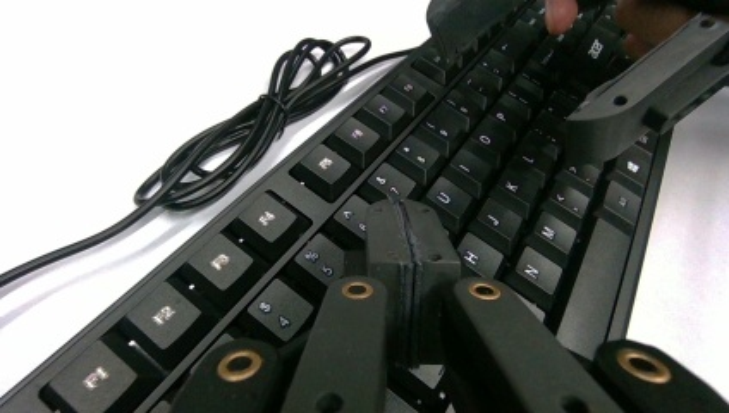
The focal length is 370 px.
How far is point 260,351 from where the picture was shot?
0.056 metres

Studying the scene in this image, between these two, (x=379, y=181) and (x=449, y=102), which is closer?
(x=379, y=181)

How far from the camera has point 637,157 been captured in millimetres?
164

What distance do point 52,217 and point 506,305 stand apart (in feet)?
0.472

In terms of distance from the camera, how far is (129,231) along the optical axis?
0.127m

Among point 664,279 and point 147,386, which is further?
point 664,279

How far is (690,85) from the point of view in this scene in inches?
3.69

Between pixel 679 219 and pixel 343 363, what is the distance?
0.192 metres

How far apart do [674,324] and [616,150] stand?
3.30 inches

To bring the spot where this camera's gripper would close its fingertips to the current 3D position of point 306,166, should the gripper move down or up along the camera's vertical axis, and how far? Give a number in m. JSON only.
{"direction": "up", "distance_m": 0.020}

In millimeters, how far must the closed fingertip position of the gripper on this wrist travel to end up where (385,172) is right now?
26

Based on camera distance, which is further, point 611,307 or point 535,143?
point 535,143

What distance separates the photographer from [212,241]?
0.350 feet

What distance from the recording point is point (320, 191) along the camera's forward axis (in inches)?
4.98

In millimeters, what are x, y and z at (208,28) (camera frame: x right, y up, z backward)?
(-81, 93, -194)

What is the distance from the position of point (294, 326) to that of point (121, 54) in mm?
159

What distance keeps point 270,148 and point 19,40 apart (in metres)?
0.127

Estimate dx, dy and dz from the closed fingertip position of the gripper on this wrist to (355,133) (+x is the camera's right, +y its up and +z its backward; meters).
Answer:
(-0.014, 0.034, -0.026)

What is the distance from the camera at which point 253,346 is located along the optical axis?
0.057m

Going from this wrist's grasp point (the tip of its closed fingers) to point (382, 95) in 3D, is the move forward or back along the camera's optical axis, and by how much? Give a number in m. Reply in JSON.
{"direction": "forward", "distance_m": 0.043}

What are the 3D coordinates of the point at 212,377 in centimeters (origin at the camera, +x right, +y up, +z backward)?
(-2.1, -2.4, -5.1)

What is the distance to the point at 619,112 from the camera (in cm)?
9.0

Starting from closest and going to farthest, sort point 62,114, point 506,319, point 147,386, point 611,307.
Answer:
1. point 506,319
2. point 147,386
3. point 611,307
4. point 62,114

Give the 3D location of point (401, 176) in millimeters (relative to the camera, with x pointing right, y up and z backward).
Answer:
(14, 10, -132)

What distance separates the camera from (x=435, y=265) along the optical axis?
74 mm

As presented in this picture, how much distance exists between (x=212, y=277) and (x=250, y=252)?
13mm

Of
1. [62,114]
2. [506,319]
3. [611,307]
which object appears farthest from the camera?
[62,114]
